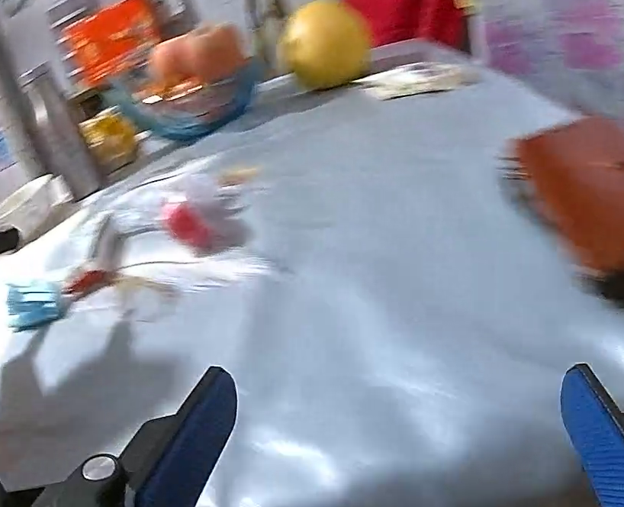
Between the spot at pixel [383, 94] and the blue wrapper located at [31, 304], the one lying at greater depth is the spot at pixel [383, 94].
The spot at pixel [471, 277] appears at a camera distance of 25.9 centimetres.
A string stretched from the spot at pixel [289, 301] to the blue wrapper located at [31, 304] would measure 26.5 centimetres.
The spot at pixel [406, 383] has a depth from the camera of 21.8 centimetres.
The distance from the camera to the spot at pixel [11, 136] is 232.0 centimetres.
